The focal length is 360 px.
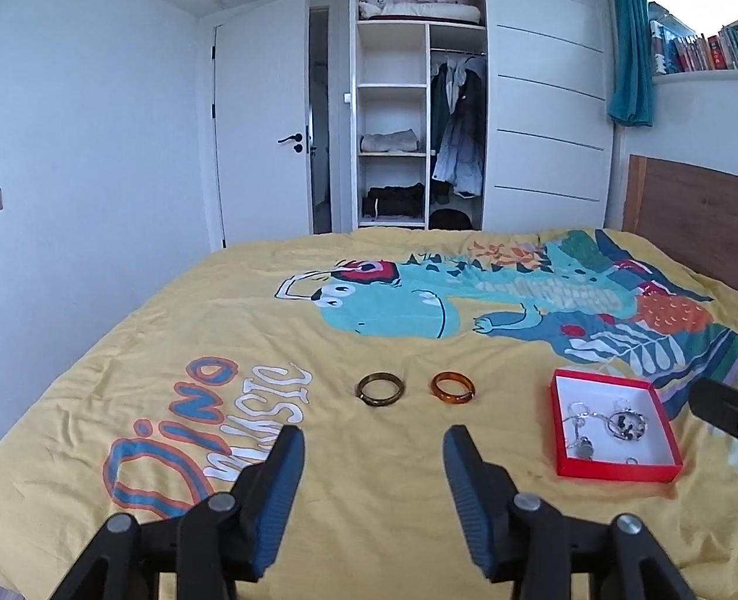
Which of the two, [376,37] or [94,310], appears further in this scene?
[376,37]

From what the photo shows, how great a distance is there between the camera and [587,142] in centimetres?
153.6

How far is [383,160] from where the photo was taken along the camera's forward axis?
2.04m

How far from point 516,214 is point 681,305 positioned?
1137 mm

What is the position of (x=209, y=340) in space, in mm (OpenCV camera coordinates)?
(-341, 80, 716)

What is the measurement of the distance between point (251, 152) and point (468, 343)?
6.576ft

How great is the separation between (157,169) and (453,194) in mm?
1860

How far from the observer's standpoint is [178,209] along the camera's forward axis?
210.1cm

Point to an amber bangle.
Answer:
(454, 388)

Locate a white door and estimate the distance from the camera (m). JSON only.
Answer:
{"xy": [263, 138], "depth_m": 2.031}

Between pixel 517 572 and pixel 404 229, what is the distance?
142.9 centimetres

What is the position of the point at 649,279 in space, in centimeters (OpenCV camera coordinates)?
(87.3, -9.1, 87.6)

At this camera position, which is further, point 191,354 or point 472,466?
point 191,354

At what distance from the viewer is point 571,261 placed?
1.16m

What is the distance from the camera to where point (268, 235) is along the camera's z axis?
230.3 cm

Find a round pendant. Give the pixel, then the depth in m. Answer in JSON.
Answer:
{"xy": [627, 426], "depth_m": 0.449}

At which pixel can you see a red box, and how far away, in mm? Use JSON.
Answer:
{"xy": [617, 467], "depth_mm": 354}

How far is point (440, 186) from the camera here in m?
1.81

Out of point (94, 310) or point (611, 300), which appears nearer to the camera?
point (611, 300)

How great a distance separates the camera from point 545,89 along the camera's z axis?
1453mm

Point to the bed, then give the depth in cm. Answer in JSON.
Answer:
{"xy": [380, 531], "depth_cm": 33.4}

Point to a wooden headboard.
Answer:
(731, 203)

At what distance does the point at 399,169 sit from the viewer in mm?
2030
